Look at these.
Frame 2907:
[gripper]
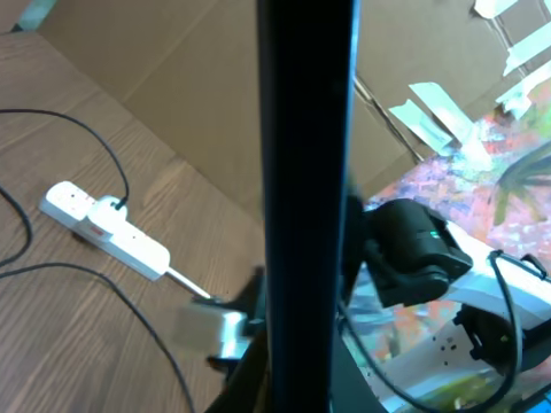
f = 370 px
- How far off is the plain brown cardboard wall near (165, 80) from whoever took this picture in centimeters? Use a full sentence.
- The estimated depth of the plain brown cardboard wall near (165, 80) from the camera is 85.3cm.
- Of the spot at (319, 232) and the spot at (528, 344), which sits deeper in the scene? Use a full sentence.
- Between the spot at (319, 232) and the spot at (528, 344), the object deeper in the scene is the spot at (528, 344).
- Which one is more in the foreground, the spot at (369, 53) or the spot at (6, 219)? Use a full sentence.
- Between the spot at (6, 219) and the spot at (369, 53), the nearer to the camera turns out to be the spot at (6, 219).
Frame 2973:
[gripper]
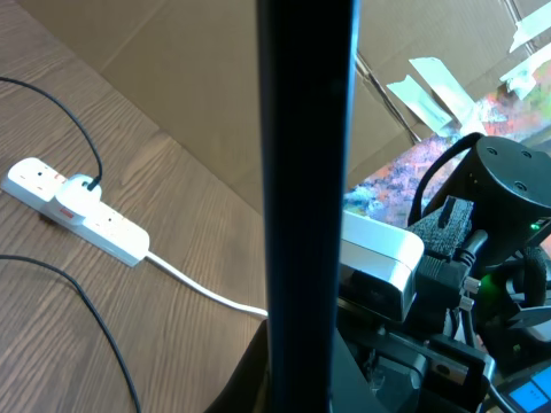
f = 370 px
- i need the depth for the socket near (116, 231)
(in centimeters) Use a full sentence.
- The distance from the camera to the socket near (116, 231) is 56.8cm.
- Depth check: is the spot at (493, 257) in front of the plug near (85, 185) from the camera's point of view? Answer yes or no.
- yes
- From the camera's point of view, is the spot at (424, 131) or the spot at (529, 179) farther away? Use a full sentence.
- Of the two, the spot at (529, 179) and the spot at (424, 131), the farther is the spot at (424, 131).
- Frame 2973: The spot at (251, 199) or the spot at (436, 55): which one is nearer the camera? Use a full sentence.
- Looking at the spot at (251, 199) and the spot at (436, 55), the camera sits closer to the spot at (436, 55).
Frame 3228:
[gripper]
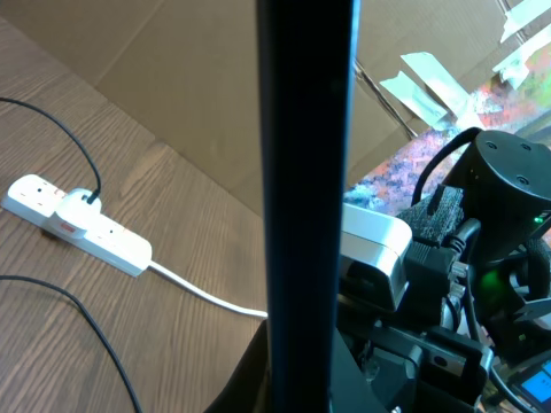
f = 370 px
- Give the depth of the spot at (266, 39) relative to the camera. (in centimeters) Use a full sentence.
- The z-distance from the camera to the spot at (266, 39) is 4.2cm.
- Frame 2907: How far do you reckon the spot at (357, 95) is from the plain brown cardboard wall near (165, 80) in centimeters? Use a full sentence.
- The distance of the spot at (357, 95) from the plain brown cardboard wall near (165, 80) is about 43.8cm.
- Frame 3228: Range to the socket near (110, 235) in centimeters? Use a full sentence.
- From the lens, the socket near (110, 235) is about 57.1cm away.
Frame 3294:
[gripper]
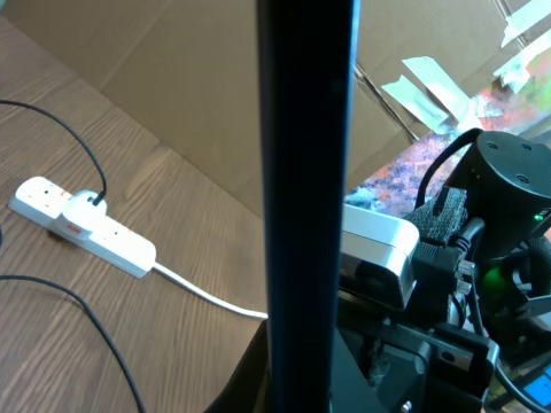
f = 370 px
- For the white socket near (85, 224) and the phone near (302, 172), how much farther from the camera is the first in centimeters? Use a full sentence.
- The extra depth of the white socket near (85, 224) over the phone near (302, 172) is 47.2cm.
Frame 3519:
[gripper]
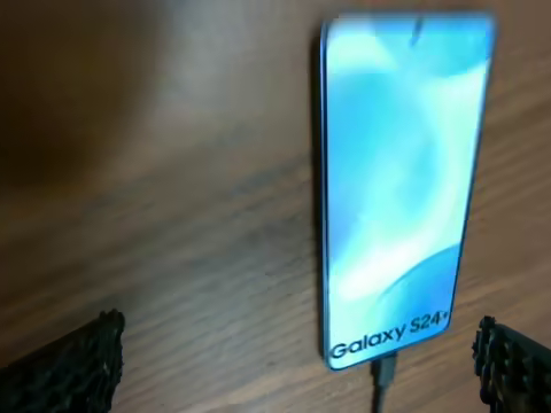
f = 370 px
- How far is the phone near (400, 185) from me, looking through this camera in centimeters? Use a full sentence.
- In camera coordinates, the phone near (400, 185) has a depth of 14.7cm.
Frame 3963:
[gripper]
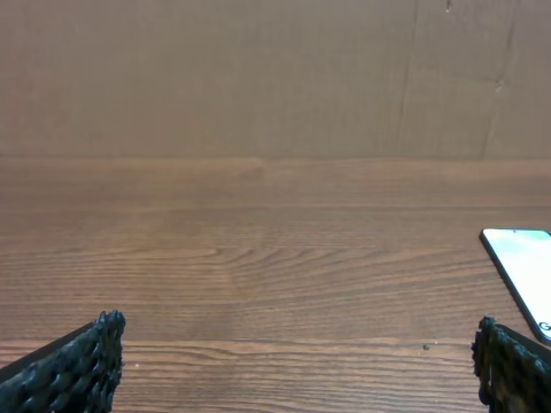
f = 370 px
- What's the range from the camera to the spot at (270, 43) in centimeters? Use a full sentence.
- The image puts the spot at (270, 43) at a depth of 53.9cm.
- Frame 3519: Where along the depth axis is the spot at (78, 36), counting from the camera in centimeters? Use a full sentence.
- The spot at (78, 36) is at a depth of 10.4cm.
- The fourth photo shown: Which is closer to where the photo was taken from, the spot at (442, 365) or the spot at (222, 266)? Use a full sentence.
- When the spot at (442, 365) and the spot at (222, 266) are compared by distance to the camera, the closer is the spot at (442, 365).
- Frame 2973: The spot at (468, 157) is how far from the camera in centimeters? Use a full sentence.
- The spot at (468, 157) is at a depth of 19.3cm.
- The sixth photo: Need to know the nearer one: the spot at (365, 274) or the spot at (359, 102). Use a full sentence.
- Between the spot at (365, 274) and the spot at (359, 102), the lens is nearest to the spot at (365, 274).
